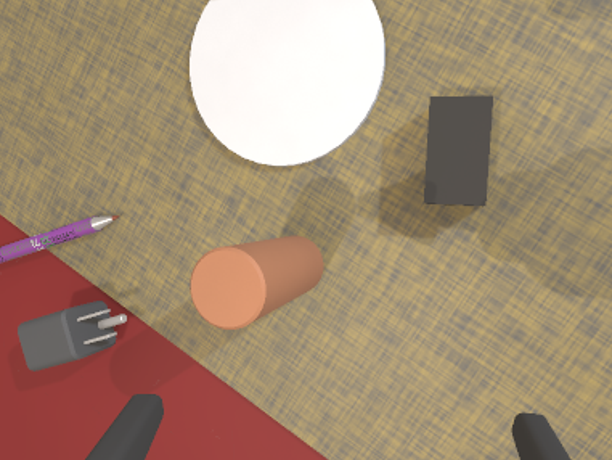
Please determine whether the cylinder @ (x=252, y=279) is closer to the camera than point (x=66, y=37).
yep
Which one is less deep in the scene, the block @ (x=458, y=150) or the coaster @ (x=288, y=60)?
the block
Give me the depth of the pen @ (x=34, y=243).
27.3 centimetres
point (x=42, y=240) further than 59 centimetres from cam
nope
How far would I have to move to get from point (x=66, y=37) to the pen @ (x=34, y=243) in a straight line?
11.9 centimetres
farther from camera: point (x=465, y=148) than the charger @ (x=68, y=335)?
nope
